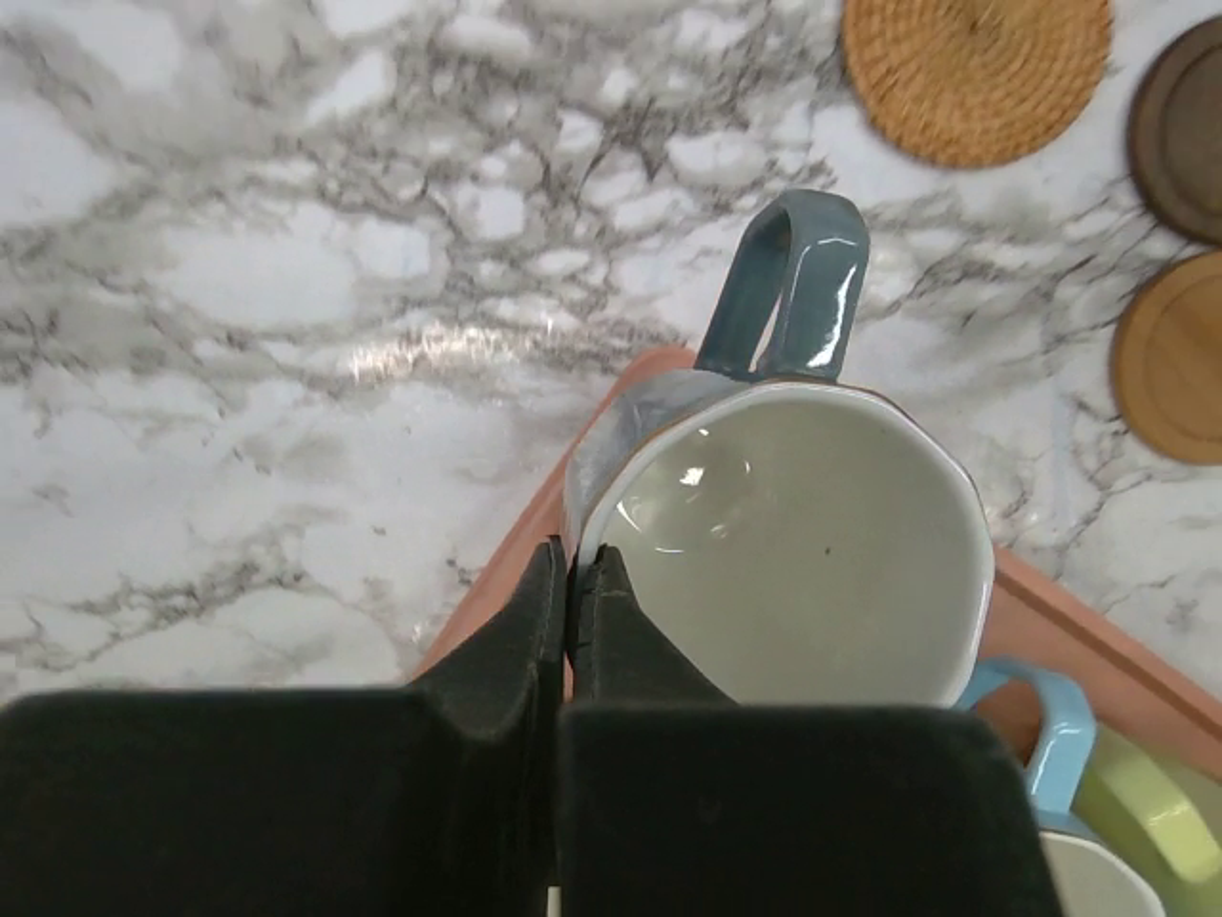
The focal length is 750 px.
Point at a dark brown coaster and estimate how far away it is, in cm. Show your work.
Pixel: (1177, 104)
Edge pixels: (1175, 41), (1175, 228)
Size in the image = 228 - 41 = 187 px
Physical size ~ 7.2 cm
Distance = focal length * physical size / size in the image = 750 * 7.2 / 187 = 28.9 cm
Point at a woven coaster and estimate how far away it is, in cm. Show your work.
Pixel: (965, 81)
Edge pixels: (854, 83), (1096, 83)
Size in the image = 1096 - 854 = 242 px
Physical size ~ 9.8 cm
Distance = focal length * physical size / size in the image = 750 * 9.8 / 242 = 30.4 cm
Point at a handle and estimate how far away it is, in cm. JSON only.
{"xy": [804, 253], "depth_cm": 13.8}
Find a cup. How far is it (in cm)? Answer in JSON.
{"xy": [795, 530], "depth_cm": 17.6}
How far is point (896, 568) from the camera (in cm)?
15.8
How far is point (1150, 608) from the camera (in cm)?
33.1
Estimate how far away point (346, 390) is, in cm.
30.8
